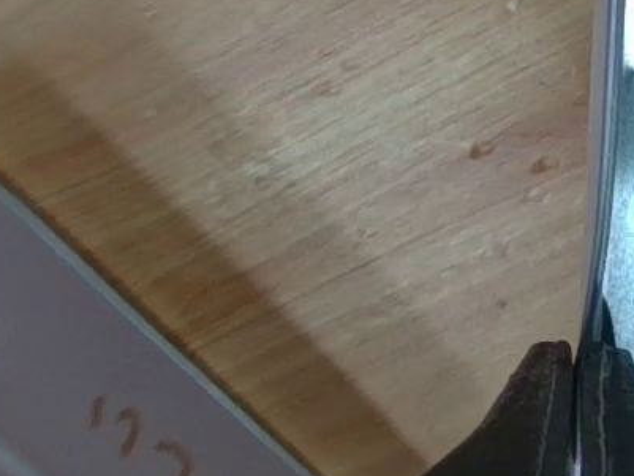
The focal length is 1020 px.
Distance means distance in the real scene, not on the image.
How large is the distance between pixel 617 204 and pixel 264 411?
9.0 centimetres

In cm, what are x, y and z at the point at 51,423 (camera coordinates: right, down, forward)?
(-4.3, 3.1, 18.6)

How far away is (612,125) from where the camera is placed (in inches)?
6.51

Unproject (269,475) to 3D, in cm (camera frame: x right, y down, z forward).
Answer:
(-0.9, 4.9, 21.9)

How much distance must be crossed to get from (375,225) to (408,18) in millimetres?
41

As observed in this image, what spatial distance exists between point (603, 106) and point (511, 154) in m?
0.020

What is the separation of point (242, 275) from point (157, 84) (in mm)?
40

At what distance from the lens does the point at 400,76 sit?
0.583ft

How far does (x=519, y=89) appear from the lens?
0.569 ft

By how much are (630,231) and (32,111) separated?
109 mm

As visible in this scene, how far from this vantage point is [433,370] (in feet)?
0.684

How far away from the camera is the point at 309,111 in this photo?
0.186 meters

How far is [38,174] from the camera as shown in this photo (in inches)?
8.11

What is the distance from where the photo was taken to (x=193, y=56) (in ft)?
0.610

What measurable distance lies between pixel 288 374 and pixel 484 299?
0.046 m

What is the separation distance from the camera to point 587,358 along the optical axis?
0.130 meters

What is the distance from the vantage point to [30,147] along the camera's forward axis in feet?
0.667

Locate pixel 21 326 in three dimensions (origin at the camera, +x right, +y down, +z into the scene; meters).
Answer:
(-0.049, 0.015, 0.192)
